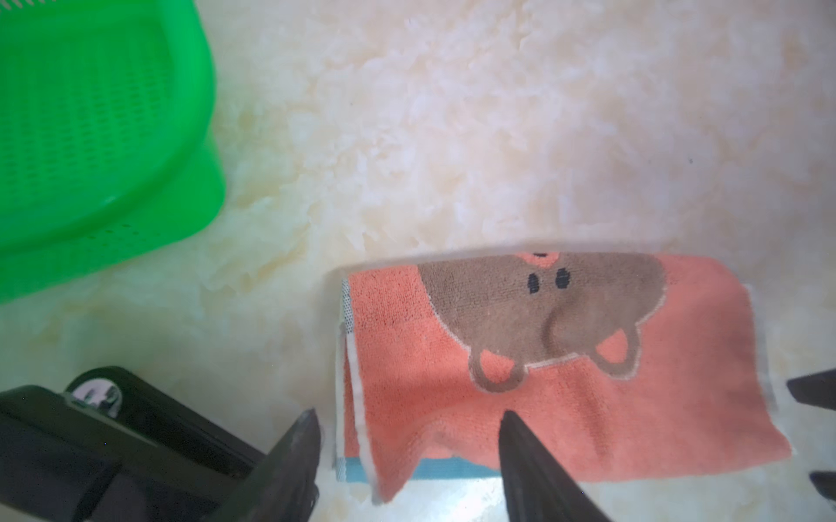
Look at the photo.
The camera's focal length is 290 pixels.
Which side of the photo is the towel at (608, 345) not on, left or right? Left.
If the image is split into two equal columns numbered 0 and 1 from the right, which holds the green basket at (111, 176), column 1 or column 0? Column 1.
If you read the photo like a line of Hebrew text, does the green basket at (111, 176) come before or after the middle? After.
